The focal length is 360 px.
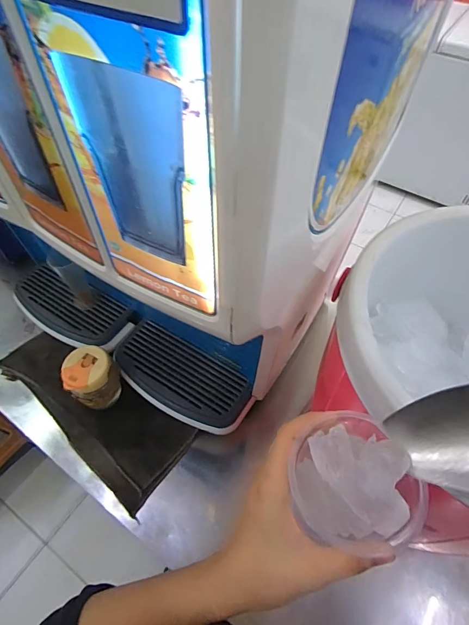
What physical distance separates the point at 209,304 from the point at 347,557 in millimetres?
201

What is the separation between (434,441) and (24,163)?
1.252 ft

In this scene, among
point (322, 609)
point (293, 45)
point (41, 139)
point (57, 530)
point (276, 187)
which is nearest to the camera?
point (293, 45)

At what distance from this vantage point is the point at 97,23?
0.541ft

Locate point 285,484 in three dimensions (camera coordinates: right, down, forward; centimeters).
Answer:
(3.4, 11.4, 23.8)

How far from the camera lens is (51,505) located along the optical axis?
136.3 centimetres

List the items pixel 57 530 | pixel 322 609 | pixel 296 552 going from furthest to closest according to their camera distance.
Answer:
pixel 57 530 → pixel 322 609 → pixel 296 552

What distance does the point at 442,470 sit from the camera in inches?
9.21

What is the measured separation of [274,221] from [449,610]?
2.092 ft

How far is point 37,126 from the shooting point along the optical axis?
24.5 centimetres

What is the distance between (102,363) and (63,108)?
1.433 ft

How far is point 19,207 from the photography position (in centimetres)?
37.5

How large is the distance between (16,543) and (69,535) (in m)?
0.24

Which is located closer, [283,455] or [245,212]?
[245,212]

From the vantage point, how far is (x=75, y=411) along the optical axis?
0.66m

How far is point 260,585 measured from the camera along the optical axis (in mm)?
225

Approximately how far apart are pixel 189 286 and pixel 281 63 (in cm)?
17.9

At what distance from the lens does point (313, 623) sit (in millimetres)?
503

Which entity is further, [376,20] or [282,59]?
[376,20]

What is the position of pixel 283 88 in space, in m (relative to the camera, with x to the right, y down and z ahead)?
(0.021, -0.097, 0.156)

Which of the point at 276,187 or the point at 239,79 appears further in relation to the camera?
the point at 276,187

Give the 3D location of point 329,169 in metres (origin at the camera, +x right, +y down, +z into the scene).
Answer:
(0.071, -0.107, 0.268)

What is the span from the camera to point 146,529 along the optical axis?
21.98 inches
